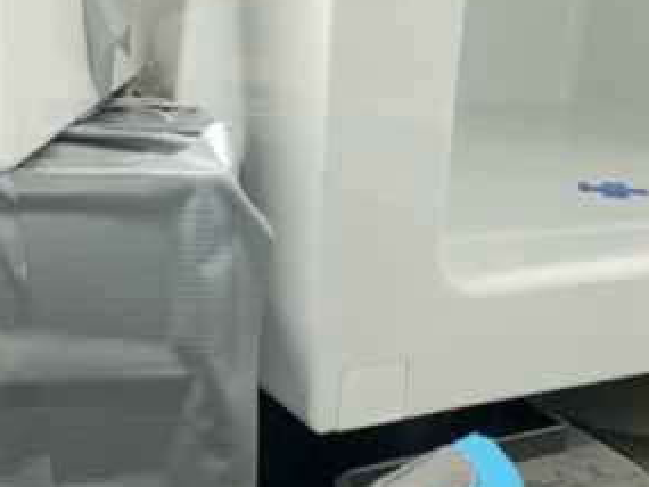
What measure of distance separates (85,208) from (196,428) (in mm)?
50

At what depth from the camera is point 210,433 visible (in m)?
0.199

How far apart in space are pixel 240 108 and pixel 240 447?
9.1 centimetres

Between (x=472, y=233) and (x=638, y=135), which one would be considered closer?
(x=472, y=233)

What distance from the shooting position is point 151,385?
19.4 cm

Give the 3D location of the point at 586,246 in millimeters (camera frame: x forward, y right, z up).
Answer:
(278, 73, -1)

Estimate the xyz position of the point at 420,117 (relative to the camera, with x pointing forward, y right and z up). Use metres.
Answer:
(0.224, 0.021, 0.028)

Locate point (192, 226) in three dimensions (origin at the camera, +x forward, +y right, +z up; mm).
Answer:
(186, -25, 3)

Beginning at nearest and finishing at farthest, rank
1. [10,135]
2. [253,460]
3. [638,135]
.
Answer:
[10,135], [253,460], [638,135]

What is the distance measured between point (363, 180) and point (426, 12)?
38mm

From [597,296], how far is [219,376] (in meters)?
0.115

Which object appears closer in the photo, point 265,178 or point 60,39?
point 60,39

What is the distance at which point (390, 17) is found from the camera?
215 millimetres

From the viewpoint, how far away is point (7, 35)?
175mm

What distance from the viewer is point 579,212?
1.053ft

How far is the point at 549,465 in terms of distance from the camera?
27.0 cm

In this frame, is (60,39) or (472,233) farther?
(472,233)

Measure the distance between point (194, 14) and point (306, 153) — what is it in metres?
0.075

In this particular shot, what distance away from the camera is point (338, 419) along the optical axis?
0.236 metres

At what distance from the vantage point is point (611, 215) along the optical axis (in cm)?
32.0

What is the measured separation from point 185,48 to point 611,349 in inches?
5.70

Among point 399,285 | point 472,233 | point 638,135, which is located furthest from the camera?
point 638,135

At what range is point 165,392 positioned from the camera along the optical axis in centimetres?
19.5
